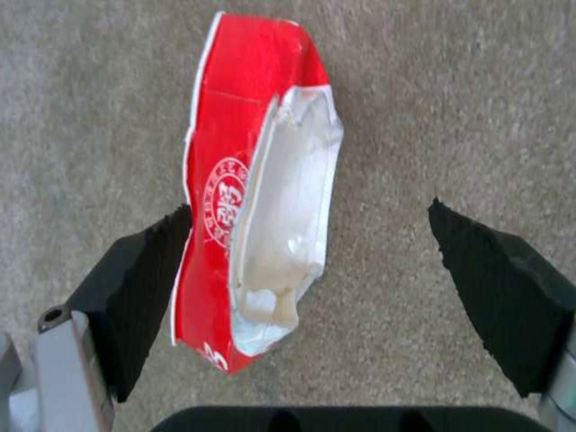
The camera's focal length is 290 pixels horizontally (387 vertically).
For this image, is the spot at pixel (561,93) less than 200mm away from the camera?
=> Yes
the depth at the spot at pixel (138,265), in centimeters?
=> 8.5cm or so.
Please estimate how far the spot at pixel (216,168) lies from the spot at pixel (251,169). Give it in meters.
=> roughly 0.059m
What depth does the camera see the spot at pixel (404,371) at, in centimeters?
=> I'd estimate 16.7cm.
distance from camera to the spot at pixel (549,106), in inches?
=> 5.5in or so.
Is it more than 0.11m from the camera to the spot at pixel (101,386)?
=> No
